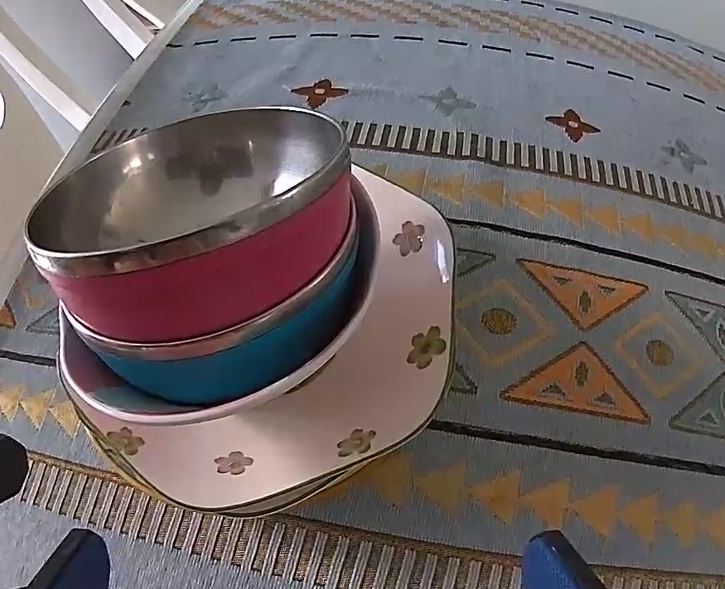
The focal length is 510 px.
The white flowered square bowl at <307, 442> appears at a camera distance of 0.217 meters.
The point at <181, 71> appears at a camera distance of 0.464 meters.
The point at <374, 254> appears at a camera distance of 0.210 meters.
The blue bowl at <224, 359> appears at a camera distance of 0.169 meters.
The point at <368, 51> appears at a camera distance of 0.461 meters.
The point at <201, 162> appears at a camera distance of 0.210 meters.
